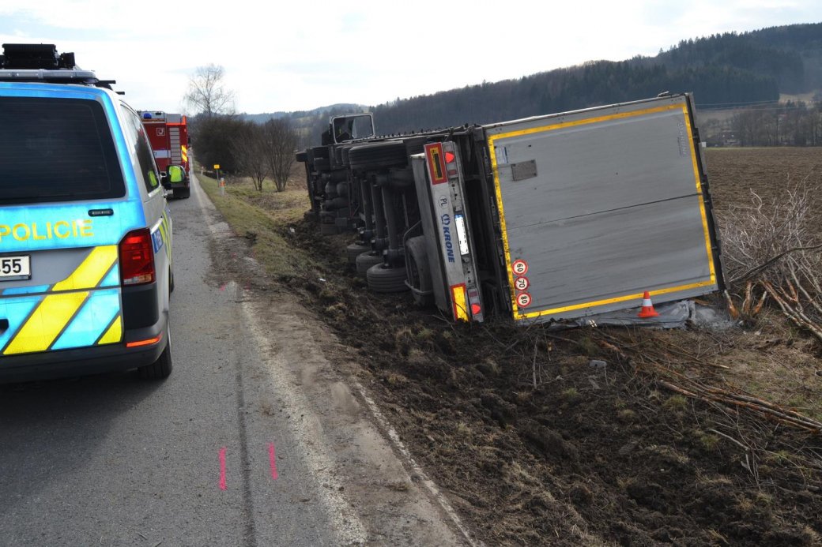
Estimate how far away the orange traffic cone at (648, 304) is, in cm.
679.3
